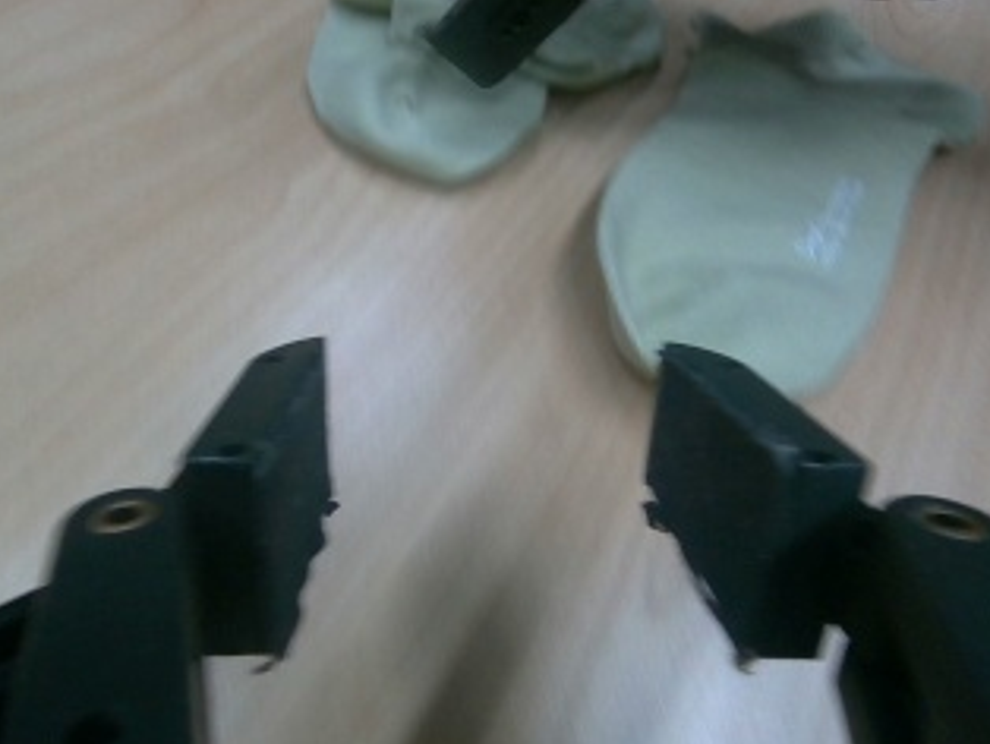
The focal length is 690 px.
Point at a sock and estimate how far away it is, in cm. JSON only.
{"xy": [761, 190], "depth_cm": 20.4}
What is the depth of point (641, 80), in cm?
23.5
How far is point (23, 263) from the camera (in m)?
0.170
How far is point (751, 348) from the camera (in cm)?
16.3
